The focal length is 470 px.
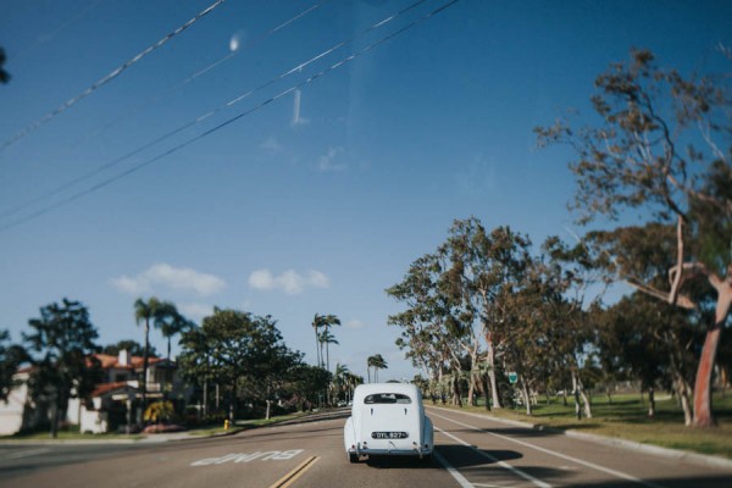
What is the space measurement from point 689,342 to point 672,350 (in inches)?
52.8

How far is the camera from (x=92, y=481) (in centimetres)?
1129

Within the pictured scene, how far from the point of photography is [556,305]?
96.6ft

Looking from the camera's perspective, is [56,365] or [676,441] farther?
[56,365]

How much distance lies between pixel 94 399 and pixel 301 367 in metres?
31.0

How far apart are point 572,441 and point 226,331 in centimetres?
3127

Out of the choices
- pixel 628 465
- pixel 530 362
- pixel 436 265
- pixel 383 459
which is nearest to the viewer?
pixel 628 465

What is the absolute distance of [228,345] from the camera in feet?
135

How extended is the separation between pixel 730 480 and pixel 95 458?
2037cm

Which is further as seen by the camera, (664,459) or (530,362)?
(530,362)

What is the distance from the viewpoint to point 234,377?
133 ft

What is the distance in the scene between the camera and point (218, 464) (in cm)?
1311

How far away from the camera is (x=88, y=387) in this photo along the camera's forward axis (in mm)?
40781

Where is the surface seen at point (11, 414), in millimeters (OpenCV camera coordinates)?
(-33962, 16309, 45000)

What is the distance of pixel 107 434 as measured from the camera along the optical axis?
3819 cm

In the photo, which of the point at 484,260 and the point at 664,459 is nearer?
the point at 664,459

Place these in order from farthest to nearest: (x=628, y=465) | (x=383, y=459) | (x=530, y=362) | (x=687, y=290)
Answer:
(x=530, y=362), (x=687, y=290), (x=383, y=459), (x=628, y=465)

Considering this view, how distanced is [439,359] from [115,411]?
40568mm

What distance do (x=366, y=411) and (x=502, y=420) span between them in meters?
21.7

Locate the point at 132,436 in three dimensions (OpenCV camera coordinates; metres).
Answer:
(-17.06, 14.03, 34.28)

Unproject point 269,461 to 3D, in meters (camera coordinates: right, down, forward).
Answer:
(-2.63, 5.91, 12.74)

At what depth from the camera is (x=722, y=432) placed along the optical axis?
17594mm

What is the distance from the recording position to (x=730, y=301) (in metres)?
21.3
